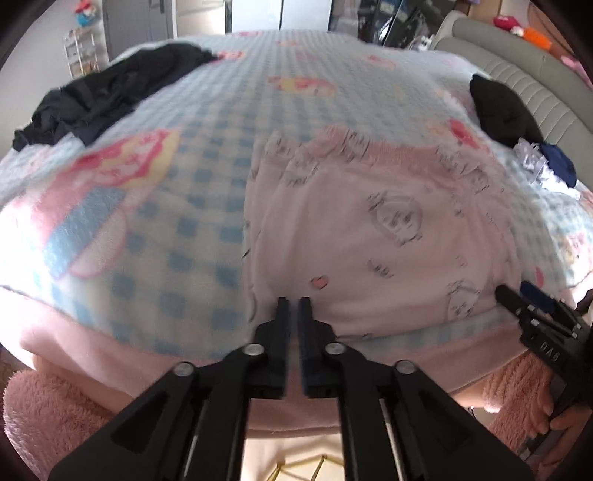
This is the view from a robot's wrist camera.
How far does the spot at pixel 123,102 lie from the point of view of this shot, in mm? 251
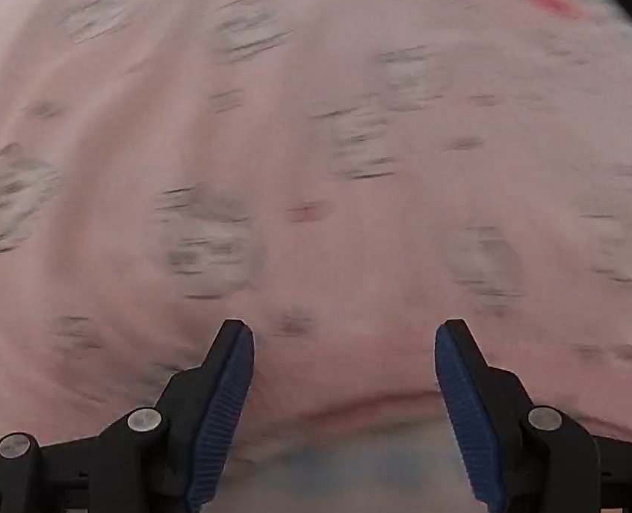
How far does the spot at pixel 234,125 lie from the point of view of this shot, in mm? 146
